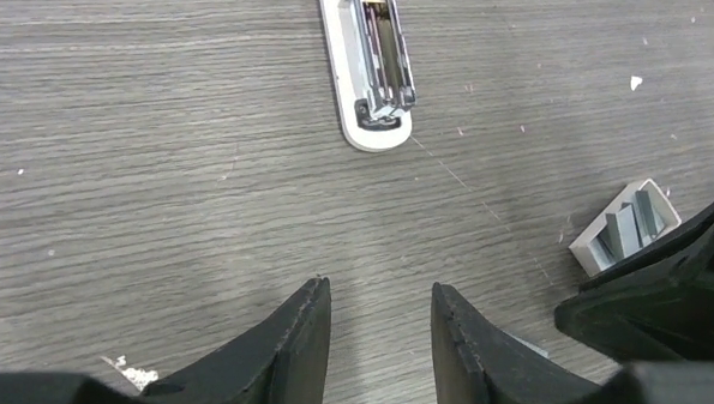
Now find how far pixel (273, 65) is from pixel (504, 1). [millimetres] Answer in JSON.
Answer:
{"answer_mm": 124}
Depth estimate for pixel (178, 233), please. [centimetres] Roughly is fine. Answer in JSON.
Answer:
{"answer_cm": 20}
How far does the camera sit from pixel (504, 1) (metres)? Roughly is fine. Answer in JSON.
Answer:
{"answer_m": 0.26}
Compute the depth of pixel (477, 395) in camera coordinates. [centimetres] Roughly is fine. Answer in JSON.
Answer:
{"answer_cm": 7}
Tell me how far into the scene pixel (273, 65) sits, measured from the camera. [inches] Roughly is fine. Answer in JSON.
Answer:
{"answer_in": 9}
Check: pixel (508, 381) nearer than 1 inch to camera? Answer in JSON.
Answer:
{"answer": false}
